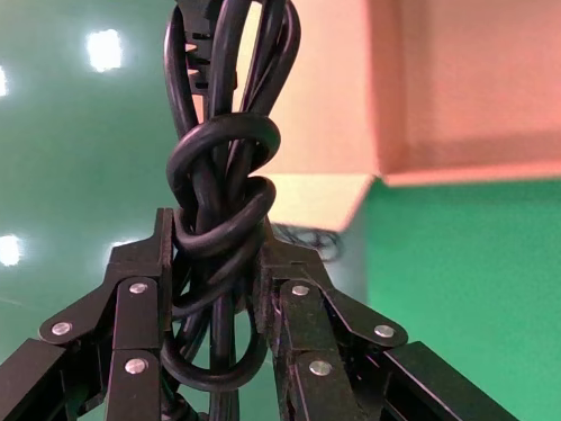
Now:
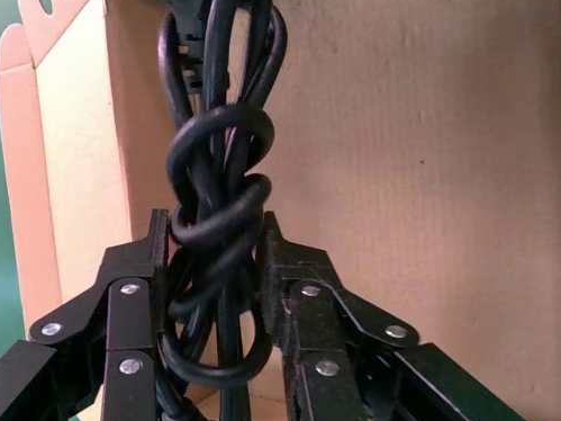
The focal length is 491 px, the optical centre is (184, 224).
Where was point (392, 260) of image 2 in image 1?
[541, 53]
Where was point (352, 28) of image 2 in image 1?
out of view
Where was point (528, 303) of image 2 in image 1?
out of view
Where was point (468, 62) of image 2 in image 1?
out of view
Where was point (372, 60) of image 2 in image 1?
out of view
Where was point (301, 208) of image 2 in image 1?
[470, 30]
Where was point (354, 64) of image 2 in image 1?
out of view
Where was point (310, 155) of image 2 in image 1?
out of view
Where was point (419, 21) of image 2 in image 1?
out of view
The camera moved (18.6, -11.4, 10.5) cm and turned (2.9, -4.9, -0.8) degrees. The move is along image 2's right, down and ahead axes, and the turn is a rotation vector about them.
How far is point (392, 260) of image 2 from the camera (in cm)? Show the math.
In image 1: (541, 53)
Lens distortion: small
Corrected for the turn = (541, 53) rotated by (-2.9, 4.9, 0.8) degrees = (605, 75)
Disparity in x = 605 - 392 = 213 px
Pixels from centre = 605 - 184 = 421 px
Depth = (focal length * move right - pixels from centre * move ahead) / disparity = (491 * 18.6 - 421 * 10.5) / 213 = (9132.6 - 4420.5) / 213 = 4712.1 / 213 = 22.1 cm
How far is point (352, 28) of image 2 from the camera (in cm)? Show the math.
In image 1: out of view, so can't triangulate
Depth by eye ≈ 21.3 cm
